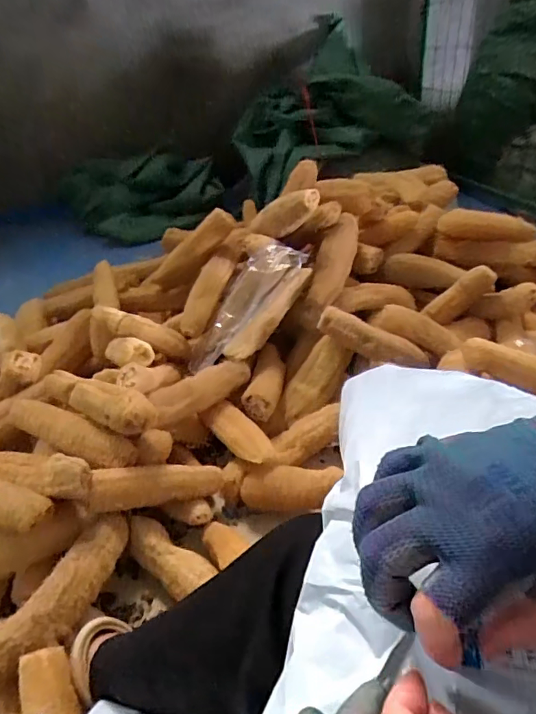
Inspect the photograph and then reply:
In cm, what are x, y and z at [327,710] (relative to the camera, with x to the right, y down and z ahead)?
(2.8, 16.7, 23.0)

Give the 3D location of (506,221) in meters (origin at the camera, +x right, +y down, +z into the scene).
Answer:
(0.631, -0.358, 1.289)

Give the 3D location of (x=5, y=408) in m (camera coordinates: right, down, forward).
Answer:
(-0.499, 0.097, 0.928)

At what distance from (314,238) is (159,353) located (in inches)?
18.31

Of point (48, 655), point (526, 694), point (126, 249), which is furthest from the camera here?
point (126, 249)

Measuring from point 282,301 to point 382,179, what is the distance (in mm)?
779

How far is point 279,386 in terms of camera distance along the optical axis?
3.189ft

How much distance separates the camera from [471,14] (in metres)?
2.218

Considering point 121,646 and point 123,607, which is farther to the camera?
point 123,607

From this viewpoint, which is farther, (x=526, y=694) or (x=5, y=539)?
(x=5, y=539)

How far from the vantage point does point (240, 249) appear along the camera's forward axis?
1.171 m

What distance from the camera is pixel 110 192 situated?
8.328ft

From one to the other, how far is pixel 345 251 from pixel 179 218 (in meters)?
1.461

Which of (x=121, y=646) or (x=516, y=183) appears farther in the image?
(x=516, y=183)

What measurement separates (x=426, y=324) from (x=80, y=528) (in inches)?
29.34

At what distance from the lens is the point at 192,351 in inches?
41.11

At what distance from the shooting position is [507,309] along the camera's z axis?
3.738 feet

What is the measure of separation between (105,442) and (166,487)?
12.2 centimetres

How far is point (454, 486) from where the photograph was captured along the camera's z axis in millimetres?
202

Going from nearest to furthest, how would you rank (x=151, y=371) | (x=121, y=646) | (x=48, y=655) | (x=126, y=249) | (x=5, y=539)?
1. (x=121, y=646)
2. (x=48, y=655)
3. (x=5, y=539)
4. (x=151, y=371)
5. (x=126, y=249)

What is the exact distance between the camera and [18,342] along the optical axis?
46.02 inches

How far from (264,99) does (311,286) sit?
1765 millimetres

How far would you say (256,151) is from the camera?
2.377 metres
